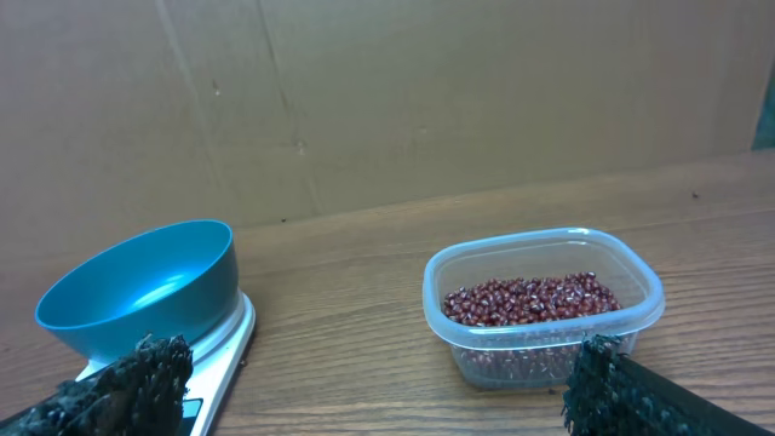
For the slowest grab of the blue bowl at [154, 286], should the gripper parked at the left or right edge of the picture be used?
Right.
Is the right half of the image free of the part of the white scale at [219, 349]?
Yes.
